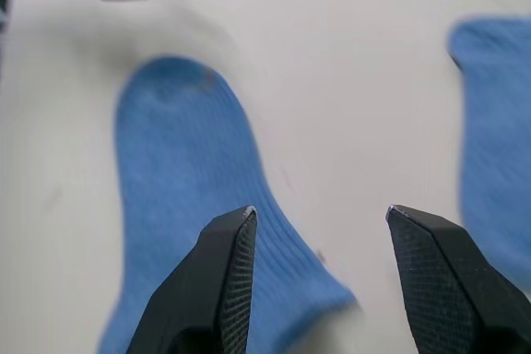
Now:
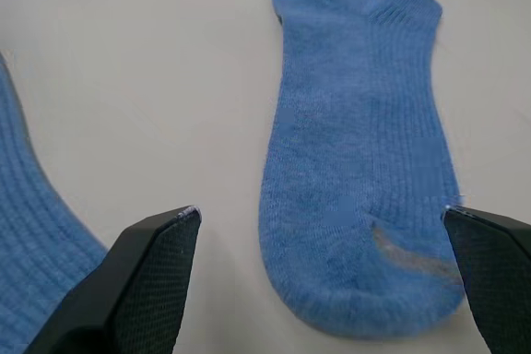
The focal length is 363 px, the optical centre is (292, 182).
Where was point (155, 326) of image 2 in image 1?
on the gripper
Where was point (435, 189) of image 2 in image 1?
out of view
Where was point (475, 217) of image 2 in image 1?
on the gripper
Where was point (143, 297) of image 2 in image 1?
on the gripper
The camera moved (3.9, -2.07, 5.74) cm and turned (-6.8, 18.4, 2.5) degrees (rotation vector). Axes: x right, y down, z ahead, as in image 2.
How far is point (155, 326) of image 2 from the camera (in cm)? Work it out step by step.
Match in image 1: it moves with the camera, so can't triangulate
Estimated depth ≈ 6.9 cm
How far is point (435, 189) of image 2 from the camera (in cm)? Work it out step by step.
Match in image 1: out of view, so can't triangulate
Estimated depth ≈ 13.0 cm
